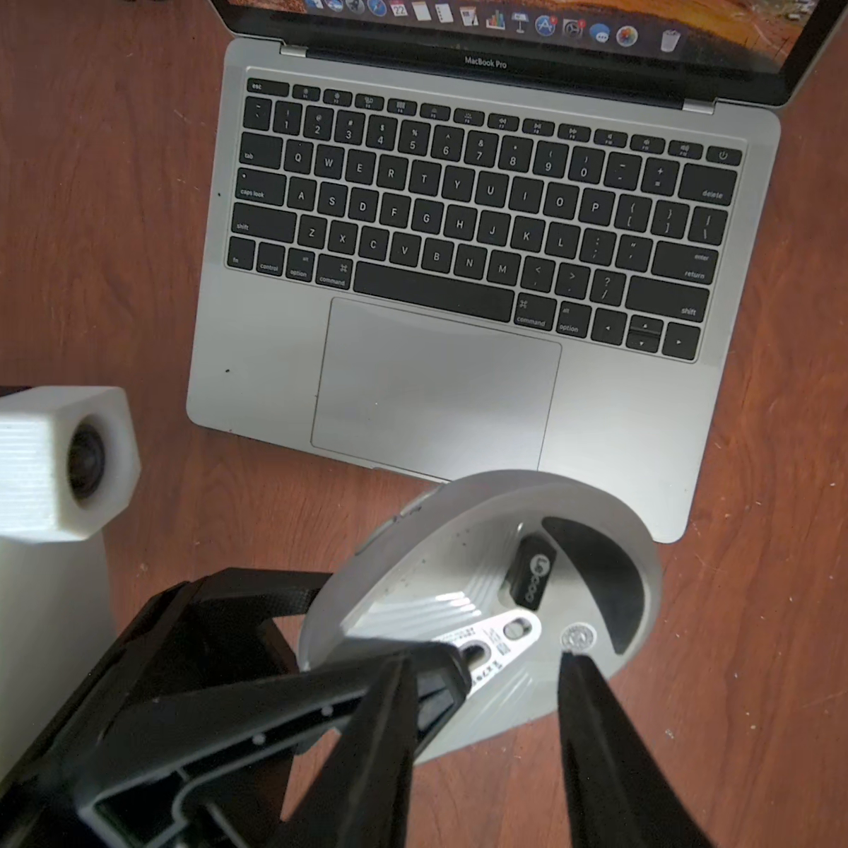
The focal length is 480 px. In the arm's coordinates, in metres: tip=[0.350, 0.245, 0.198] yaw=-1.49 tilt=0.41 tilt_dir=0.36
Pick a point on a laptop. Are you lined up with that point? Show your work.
Laptop: pixel (493, 174)
Spot straight below the gripper: (508, 603)
Error right in the picture ~ -0.023 m
Error up in the picture ~ 0.162 m
Picture right, in the arm's axes = (cos(yaw), sin(yaw)) = (cos(-1.49), sin(-1.49)) = (0.081, -0.997)
Picture up, in the arm's axes = (-sin(yaw), cos(yaw)) = (0.997, 0.081)
Move = error right * picture right + error up * picture up = -0.023 * (0.081, -0.997) + 0.162 * (0.997, 0.081) = (0.160, 0.036) m
New position = tip + move = (0.350, 0.245) + (0.160, 0.036) = (0.510, 0.281) m
Distance to move = sqrt(0.160**2 + 0.036**2) = 0.164 m
Lined up (within 0.02 m)? 0.164 >= 0.02, so no
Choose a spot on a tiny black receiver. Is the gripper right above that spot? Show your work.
Tiny black receiver: pixel (536, 557)
Spot straight below the gripper: (508, 603)
Error right in the picture ~ 0.007 m
Error up in the picture ~ 0.012 m
Picture right, in the arm's axes = (cos(yaw), sin(yaw)) = (cos(-1.49), sin(-1.49)) = (0.081, -0.997)
Picture up, in the arm's axes = (-sin(yaw), cos(yaw)) = (0.997, 0.081)
Move = error right * picture right + error up * picture up = 0.007 * (0.081, -0.997) + 0.012 * (0.997, 0.081) = (0.013, -0.006) m
New position = tip + move = (0.350, 0.245) + (0.013, -0.006) = (0.363, 0.239) m
Distance to move = sqrt(0.013**2 + (-0.006)**2) = 0.014 m
Lined up (within 0.02 m)? 0.014 < 0.02, so yes
